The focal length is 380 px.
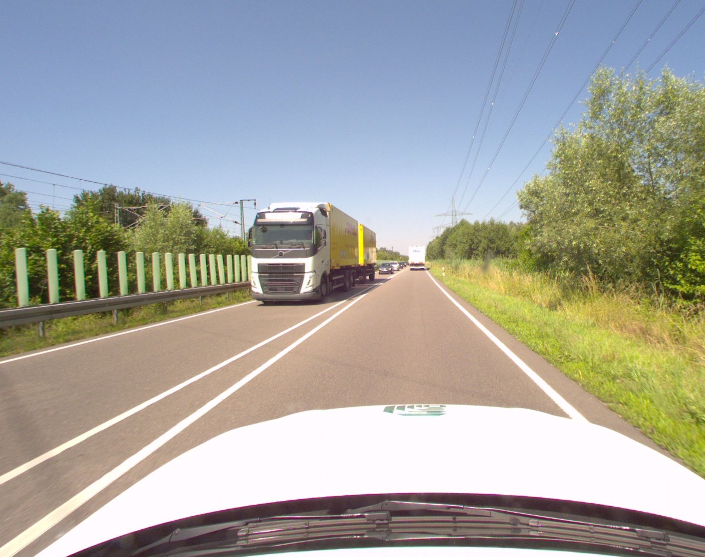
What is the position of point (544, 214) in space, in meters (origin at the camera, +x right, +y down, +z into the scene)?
(8.56, -2.80, 15.90)

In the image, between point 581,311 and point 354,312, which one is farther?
point 354,312

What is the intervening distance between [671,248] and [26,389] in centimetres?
1294

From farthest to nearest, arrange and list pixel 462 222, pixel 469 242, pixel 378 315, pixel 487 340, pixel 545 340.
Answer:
pixel 462 222
pixel 469 242
pixel 378 315
pixel 487 340
pixel 545 340

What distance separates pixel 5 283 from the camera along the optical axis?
42.5ft

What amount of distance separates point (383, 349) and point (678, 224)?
7737mm

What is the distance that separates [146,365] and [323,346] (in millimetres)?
2722

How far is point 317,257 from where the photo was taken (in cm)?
1510

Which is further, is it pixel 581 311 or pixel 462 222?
pixel 462 222

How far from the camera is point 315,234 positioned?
16519mm

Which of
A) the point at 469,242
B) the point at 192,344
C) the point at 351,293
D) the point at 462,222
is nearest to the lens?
the point at 192,344

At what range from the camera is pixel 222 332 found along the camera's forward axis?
9129mm

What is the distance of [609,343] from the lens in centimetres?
590

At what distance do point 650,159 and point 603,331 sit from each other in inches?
287

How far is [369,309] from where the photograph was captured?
12540 mm

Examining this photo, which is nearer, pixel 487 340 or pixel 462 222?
pixel 487 340

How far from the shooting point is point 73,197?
6079cm

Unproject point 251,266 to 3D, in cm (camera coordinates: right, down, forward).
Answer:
(-474, -63, 1958)

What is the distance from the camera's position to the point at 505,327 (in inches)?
315

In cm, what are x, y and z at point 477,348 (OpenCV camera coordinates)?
(215, 118, 634)

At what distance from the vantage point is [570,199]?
12399mm

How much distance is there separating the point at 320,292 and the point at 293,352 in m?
8.35

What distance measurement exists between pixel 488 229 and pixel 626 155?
109ft
